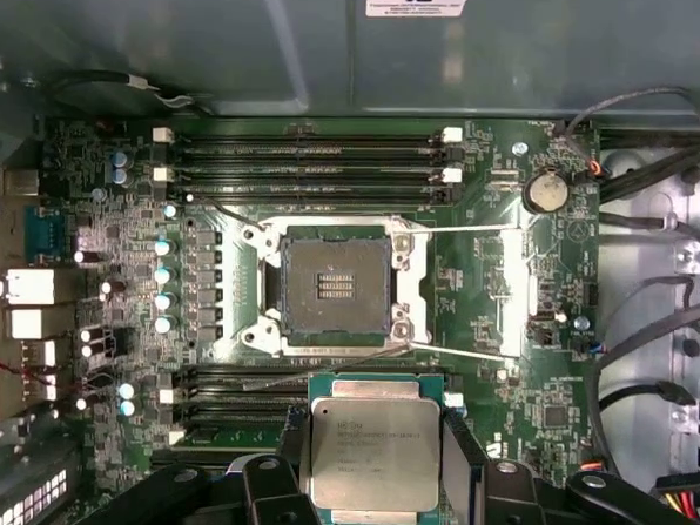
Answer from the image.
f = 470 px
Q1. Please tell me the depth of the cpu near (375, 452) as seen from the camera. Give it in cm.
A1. Roughly 15.1 cm from the viewpoint.

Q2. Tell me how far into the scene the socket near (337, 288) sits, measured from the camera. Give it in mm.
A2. Around 252 mm.

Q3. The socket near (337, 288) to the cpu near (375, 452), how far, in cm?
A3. Around 11.3 cm, point to point.

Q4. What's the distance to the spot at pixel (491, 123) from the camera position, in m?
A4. Around 0.253 m.

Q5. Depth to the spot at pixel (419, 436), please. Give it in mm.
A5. 150 mm, roughly.

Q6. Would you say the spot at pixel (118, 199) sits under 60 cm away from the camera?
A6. yes

